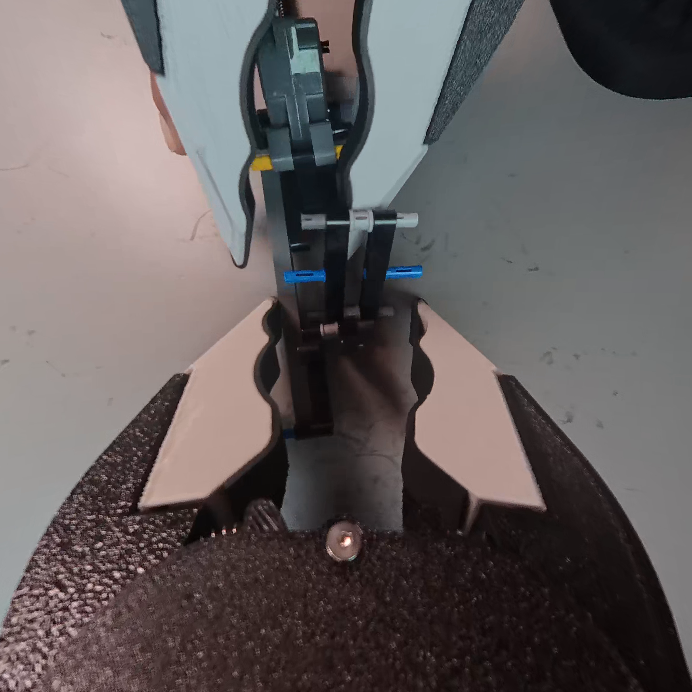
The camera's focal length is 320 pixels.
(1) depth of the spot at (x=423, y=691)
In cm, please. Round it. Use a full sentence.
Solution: The camera sees the spot at (x=423, y=691) at a depth of 4cm.
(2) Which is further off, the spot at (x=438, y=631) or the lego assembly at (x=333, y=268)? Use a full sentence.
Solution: Between the spot at (x=438, y=631) and the lego assembly at (x=333, y=268), the one lying at greater depth is the lego assembly at (x=333, y=268).
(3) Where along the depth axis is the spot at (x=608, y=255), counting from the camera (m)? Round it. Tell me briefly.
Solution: The spot at (x=608, y=255) sits 0.16m from the camera.
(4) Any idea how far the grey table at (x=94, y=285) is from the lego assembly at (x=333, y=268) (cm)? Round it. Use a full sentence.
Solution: The vector from the grey table at (x=94, y=285) to the lego assembly at (x=333, y=268) has a length of 12cm.
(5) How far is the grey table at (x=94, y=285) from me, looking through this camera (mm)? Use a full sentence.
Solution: Relative to the camera, the grey table at (x=94, y=285) sits at a depth of 154mm.
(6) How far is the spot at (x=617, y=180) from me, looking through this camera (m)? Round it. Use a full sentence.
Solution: From where the picture was taken, the spot at (x=617, y=180) is about 0.16m away.
